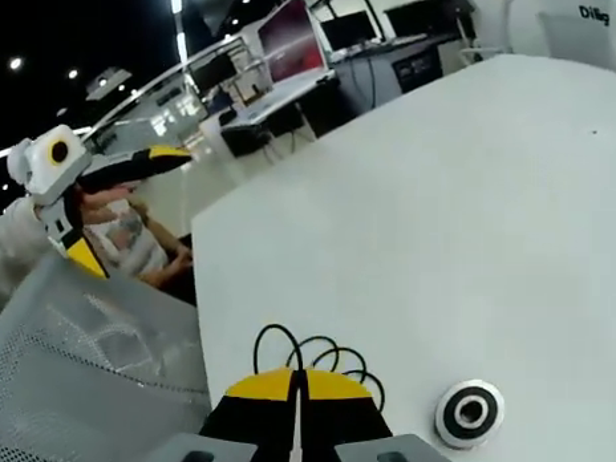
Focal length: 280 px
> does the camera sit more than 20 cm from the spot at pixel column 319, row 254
Yes.
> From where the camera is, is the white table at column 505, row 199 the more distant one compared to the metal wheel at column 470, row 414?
Yes.
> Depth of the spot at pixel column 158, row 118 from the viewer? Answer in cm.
451.0 cm.
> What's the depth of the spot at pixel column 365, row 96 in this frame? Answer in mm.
2070 mm.
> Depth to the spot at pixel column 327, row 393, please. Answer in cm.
8.3 cm.
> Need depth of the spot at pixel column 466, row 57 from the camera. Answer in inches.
50.4 in.
